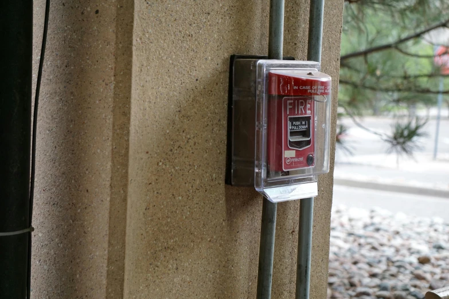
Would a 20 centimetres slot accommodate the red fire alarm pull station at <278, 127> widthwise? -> Yes.
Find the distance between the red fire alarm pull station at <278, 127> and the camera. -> 1060 millimetres.
